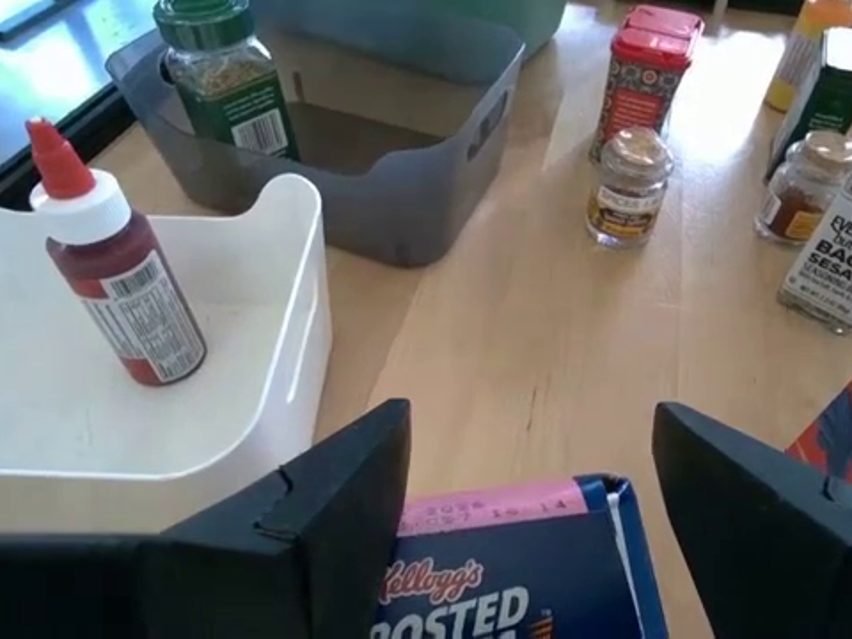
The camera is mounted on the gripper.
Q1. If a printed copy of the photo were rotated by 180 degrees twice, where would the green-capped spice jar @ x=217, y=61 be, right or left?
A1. left

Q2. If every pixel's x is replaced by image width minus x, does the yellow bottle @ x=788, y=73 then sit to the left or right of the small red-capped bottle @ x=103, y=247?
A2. left

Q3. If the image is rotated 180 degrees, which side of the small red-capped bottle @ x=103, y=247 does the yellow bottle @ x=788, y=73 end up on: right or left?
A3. left

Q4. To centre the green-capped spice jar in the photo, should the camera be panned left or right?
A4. left

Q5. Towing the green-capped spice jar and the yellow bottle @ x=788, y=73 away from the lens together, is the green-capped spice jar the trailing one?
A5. yes

